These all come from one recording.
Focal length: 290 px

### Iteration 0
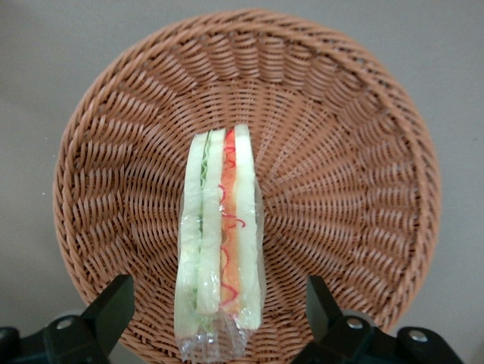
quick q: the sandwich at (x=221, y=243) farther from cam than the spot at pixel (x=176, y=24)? no
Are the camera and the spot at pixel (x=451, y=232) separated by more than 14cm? yes
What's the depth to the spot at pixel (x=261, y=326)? 27.2cm

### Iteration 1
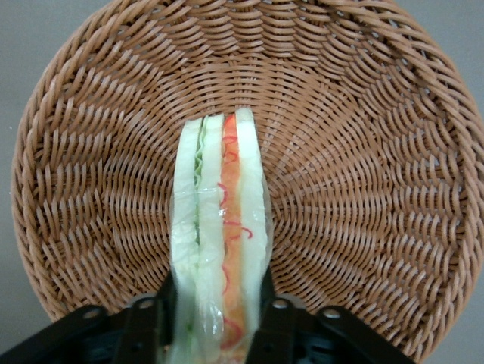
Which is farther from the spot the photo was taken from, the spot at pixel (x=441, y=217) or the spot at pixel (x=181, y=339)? the spot at pixel (x=441, y=217)
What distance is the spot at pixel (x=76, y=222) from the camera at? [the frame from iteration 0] 23.4cm
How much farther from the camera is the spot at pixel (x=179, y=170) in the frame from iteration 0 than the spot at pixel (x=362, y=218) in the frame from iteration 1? 4.4cm
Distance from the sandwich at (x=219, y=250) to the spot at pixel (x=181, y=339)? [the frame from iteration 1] 4.2cm
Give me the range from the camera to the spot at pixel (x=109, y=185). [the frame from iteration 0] 25.3cm
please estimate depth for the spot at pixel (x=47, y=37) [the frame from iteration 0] 26.1cm
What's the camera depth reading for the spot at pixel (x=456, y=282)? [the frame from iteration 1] 17.6cm
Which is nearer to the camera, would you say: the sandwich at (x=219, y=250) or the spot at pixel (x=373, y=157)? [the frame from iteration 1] the sandwich at (x=219, y=250)
